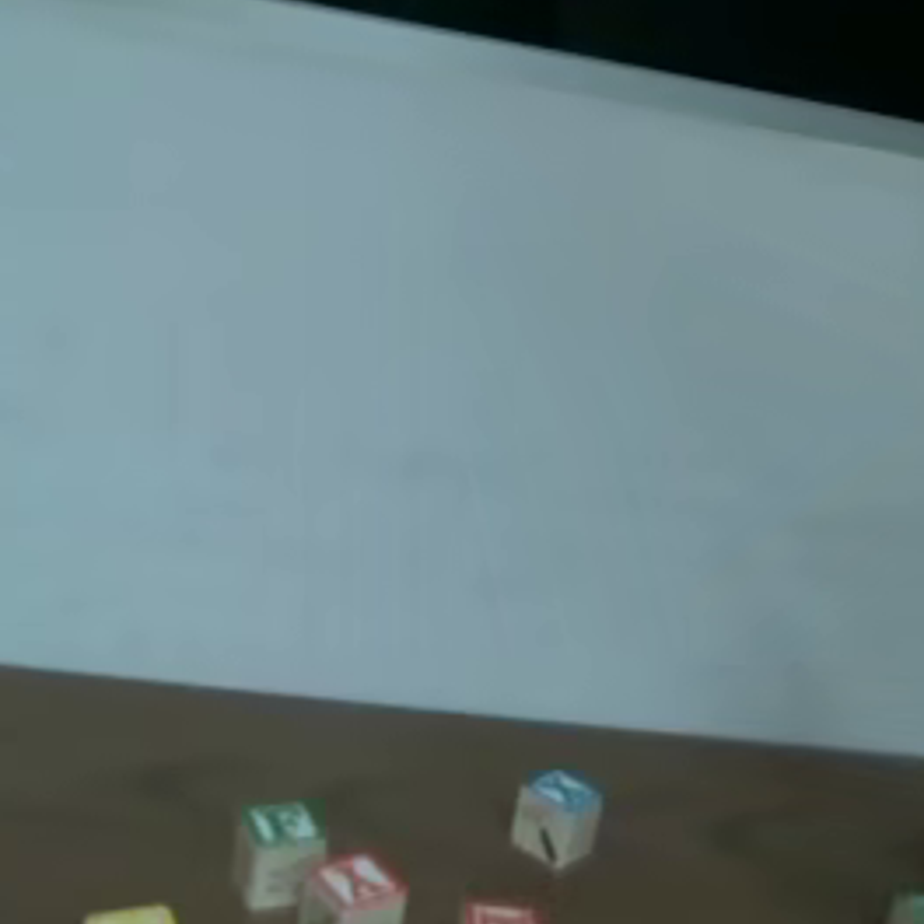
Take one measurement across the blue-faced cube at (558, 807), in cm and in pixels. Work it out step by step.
Real size ≈ 4.2 cm
Edge pixels: (543, 862), (568, 775)
Apparent size = √((568 − 543)² + (862 − 775)²) = 91 px
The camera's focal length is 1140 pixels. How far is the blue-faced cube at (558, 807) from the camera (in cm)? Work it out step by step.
Depth = focal length × real size ÷ apparent size = 1140 × 4.2 ÷ 91 = 52.6 cm
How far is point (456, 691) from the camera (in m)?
0.669
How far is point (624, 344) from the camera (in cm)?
63.9
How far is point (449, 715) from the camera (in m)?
0.667
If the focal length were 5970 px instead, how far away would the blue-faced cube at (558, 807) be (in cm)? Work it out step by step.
Depth = focal length × real size ÷ apparent size = 5970 × 4.2 ÷ 91 = 275.5 cm
